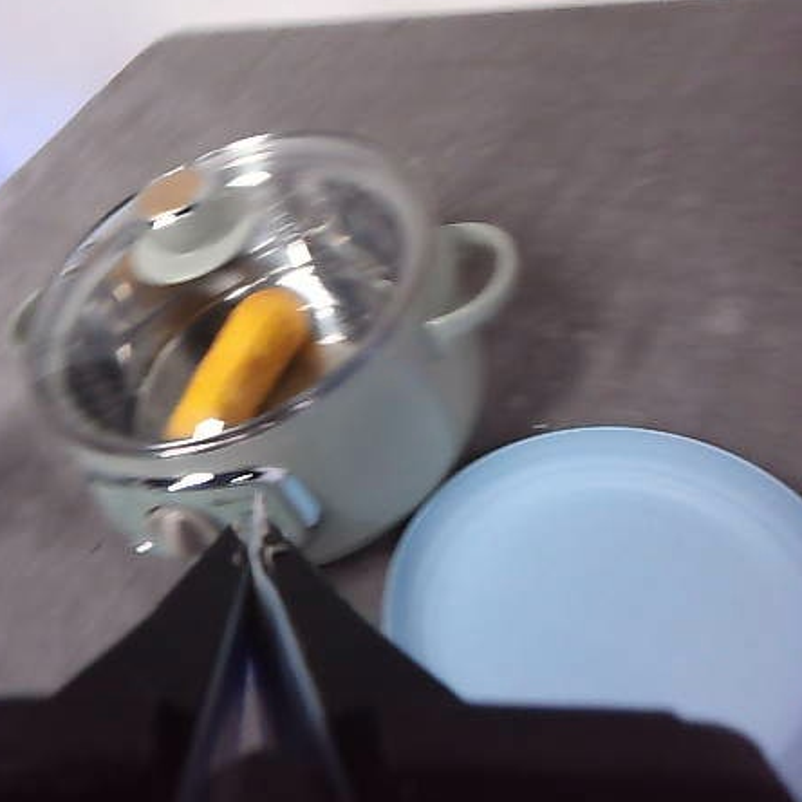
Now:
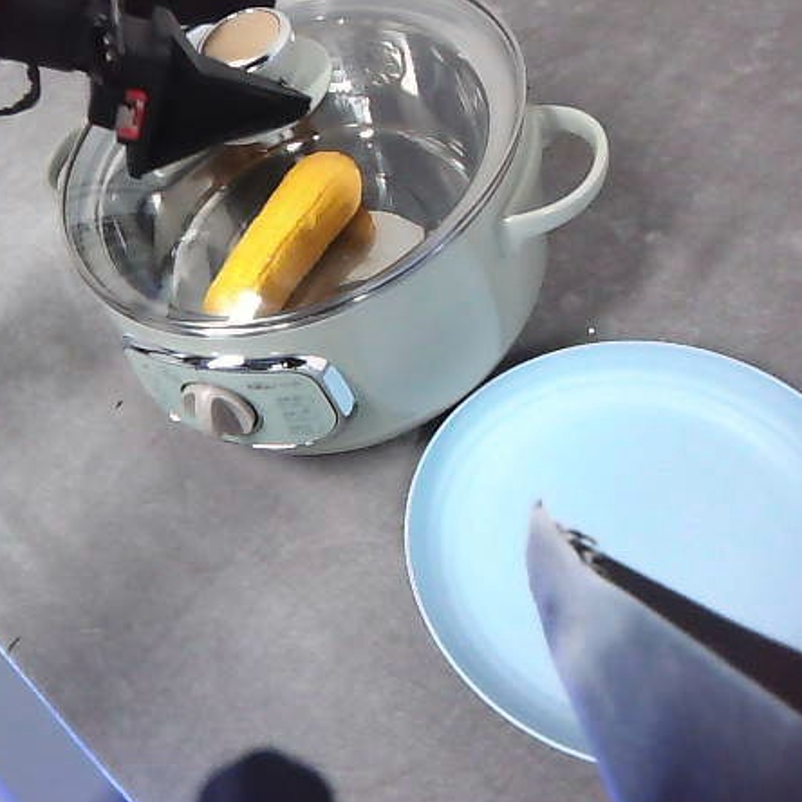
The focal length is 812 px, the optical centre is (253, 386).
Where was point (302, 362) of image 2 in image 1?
[261, 473]
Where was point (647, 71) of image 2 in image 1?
[554, 195]
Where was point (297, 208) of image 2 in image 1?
[245, 339]
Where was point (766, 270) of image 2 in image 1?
[689, 352]
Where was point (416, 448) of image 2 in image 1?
[388, 557]
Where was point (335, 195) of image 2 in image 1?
[280, 326]
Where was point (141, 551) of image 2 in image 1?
hidden
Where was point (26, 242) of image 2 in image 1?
[1, 406]
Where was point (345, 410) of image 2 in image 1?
[310, 520]
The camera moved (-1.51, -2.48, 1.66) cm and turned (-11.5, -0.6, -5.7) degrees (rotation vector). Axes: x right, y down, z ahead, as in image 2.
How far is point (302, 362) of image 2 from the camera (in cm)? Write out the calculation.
Same point in image 1: (261, 473)
Lens distortion: small
Corrected for the turn = (261, 473) rotated by (11.5, 0.6, 5.7) degrees = (269, 311)
Shift in y = 311 - 362 = -51 px
Pixels from centre = 311 - 386 = -75 px
Depth = (focal length * move down - pixels from centre * move ahead) / shift = (812 * (-2.48) - (-75) * 1.66) / (-51) = (-2013.76 - (-124.5)) / (-51) = -1889.26 / (-51) = 37.0 cm
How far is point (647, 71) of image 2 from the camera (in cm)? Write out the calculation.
Same point in image 1: (554, 195)
Lens distortion: small
Corrected for the turn = (554, 195) rotated by (11.5, 0.6, 5.7) degrees = (612, 46)
Shift in x = 612 - 647 = -35 px
Pixels from centre = 612 - 253 = 359 px
Depth = (focal length * move right - pixels from centre * move ahead) / shift = (812 * (-1.51) - 359 * 1.66) / (-35) = (-1226.12 - 595.94) / (-35) = -1822.06 / (-35) = 52.1 cm
